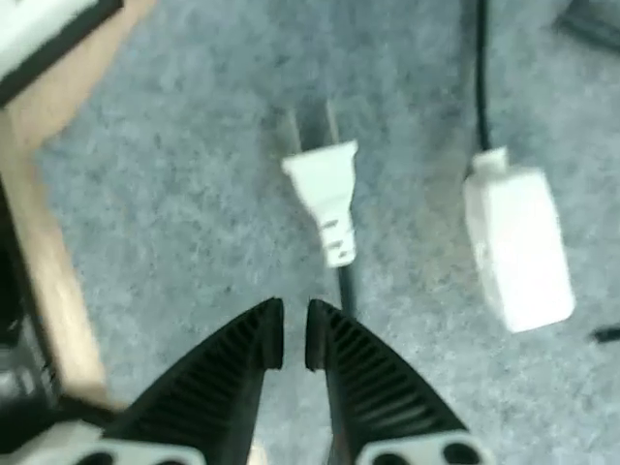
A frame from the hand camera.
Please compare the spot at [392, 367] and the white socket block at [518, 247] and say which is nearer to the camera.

the spot at [392, 367]

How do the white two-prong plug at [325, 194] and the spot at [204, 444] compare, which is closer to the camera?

the spot at [204, 444]

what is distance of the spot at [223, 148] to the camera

5.6 inches

